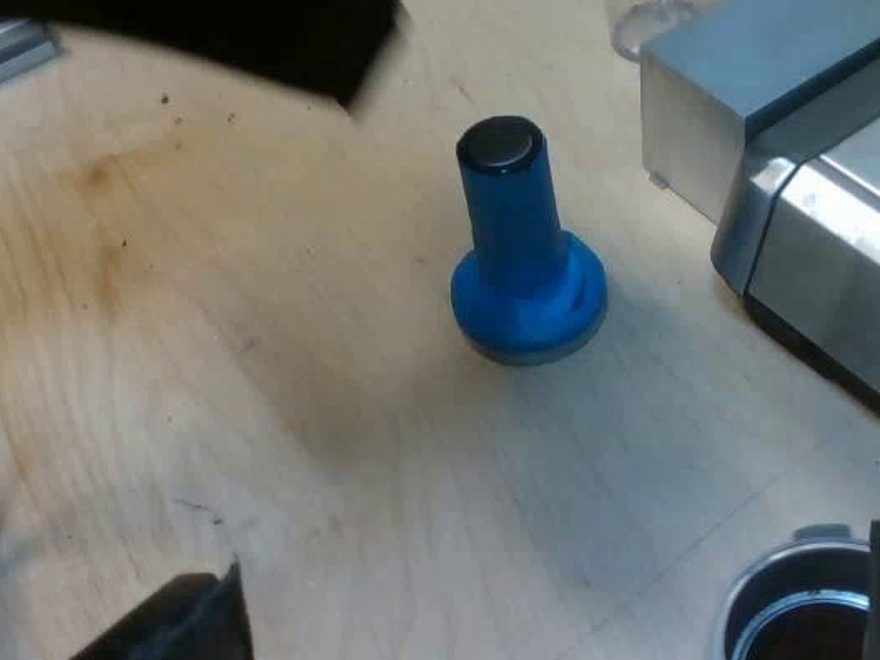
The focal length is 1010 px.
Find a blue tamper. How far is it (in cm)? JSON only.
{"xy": [529, 283], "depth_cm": 30.9}
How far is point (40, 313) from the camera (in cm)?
35.9
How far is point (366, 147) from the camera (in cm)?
39.4
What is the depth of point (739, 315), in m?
0.326
